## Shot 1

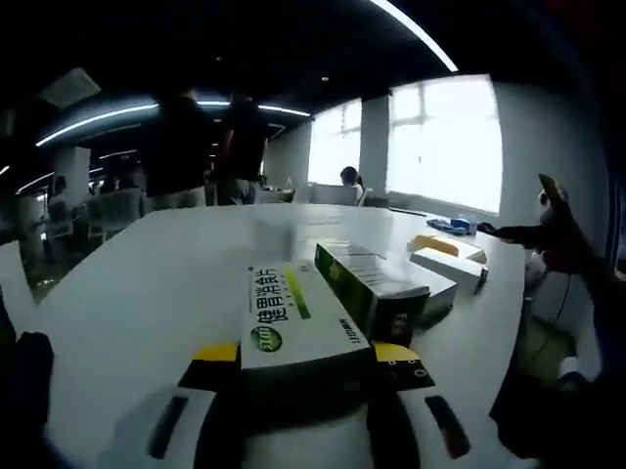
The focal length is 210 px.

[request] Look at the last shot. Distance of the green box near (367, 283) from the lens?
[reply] 13.6 cm
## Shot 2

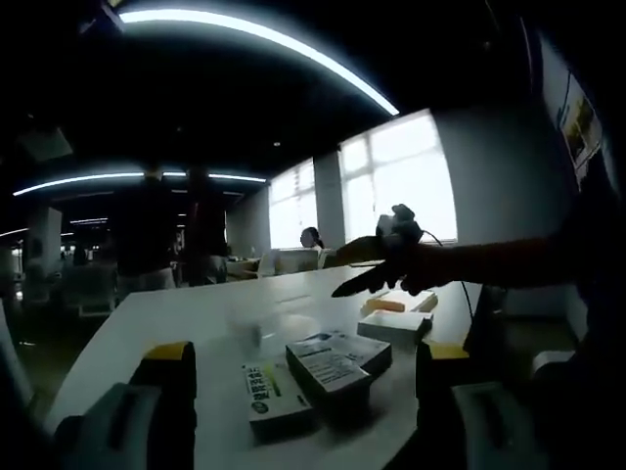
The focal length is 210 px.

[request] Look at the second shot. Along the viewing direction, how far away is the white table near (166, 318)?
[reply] 48.6 cm
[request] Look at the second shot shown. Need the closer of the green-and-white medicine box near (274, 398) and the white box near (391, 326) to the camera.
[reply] the green-and-white medicine box
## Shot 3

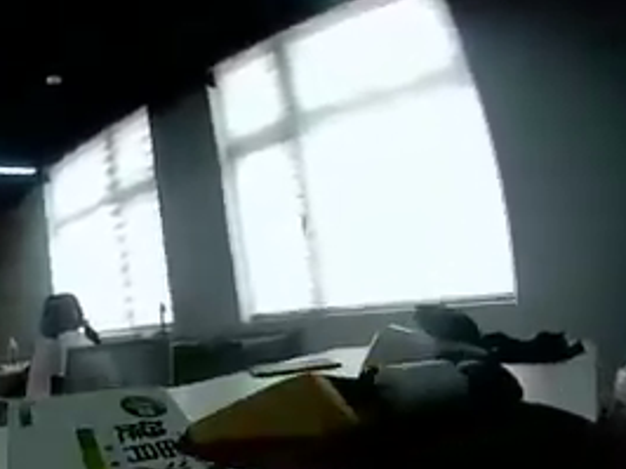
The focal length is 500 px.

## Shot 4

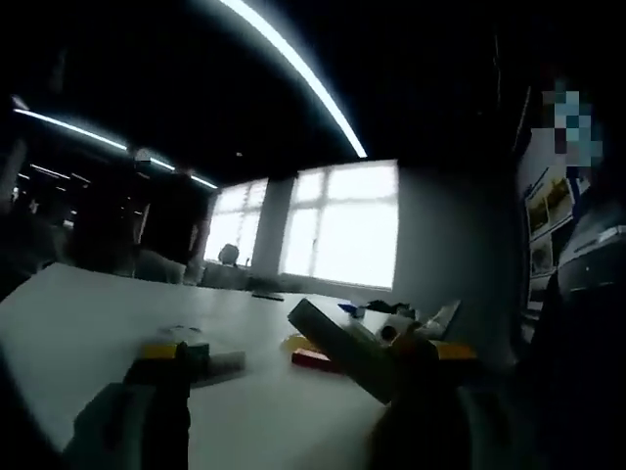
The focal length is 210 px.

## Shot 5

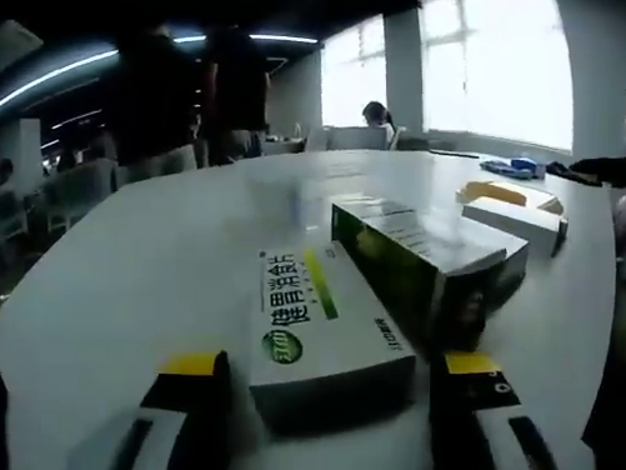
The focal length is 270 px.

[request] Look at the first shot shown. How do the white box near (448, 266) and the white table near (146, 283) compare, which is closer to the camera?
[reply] the white table
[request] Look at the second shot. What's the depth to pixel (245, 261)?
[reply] 364.2 cm
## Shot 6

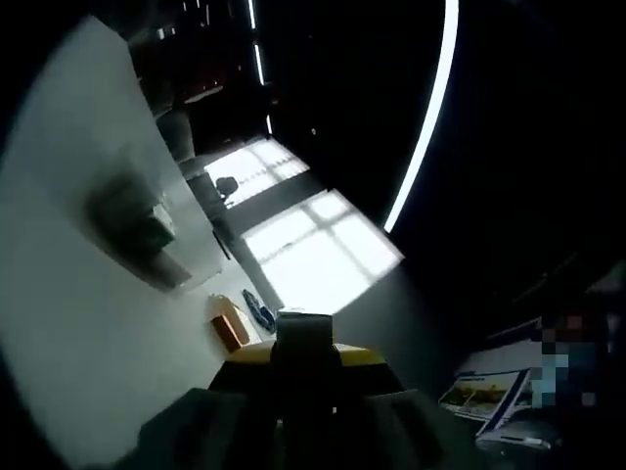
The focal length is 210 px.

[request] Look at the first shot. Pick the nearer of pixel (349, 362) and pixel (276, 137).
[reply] pixel (349, 362)
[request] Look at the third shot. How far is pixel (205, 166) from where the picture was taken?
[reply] 355.6 cm
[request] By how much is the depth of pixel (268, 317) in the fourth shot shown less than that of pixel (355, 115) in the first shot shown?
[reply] 263.9 cm
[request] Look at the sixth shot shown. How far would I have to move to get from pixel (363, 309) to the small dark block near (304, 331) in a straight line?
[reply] 258.9 cm
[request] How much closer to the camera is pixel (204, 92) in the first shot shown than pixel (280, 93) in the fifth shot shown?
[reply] 284.6 cm
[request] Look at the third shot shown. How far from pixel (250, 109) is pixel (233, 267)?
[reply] 111.8 cm
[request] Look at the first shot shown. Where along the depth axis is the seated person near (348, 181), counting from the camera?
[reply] 223.3 cm
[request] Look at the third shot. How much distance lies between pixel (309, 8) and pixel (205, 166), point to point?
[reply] 138.0 cm
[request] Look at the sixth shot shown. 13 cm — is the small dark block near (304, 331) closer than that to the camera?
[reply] yes
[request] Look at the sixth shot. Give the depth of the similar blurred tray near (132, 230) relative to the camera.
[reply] 15.7 cm
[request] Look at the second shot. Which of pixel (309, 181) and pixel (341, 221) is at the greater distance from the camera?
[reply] pixel (309, 181)
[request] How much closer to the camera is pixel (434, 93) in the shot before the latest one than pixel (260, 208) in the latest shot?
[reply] 77.1 cm
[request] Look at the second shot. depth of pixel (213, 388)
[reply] 21.5 cm
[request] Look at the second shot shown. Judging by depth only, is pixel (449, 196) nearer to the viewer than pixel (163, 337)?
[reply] no
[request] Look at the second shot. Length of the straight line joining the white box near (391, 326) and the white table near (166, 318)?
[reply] 61.0 cm
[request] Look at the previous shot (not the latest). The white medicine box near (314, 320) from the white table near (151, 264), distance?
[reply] 21.3 cm
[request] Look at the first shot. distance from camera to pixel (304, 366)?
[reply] 8.2 cm
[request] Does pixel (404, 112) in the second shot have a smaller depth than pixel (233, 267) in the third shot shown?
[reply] yes
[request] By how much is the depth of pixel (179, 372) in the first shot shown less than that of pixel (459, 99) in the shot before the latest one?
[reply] 222.5 cm
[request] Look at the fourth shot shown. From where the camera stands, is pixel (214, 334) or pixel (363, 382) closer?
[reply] pixel (363, 382)
